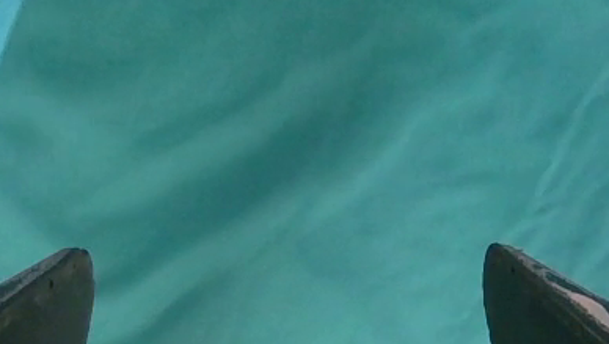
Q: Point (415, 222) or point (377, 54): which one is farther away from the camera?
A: Point (415, 222)
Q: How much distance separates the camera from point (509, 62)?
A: About 27.5 cm
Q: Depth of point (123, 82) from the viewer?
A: About 21.7 cm
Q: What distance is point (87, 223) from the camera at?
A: About 23.3 cm
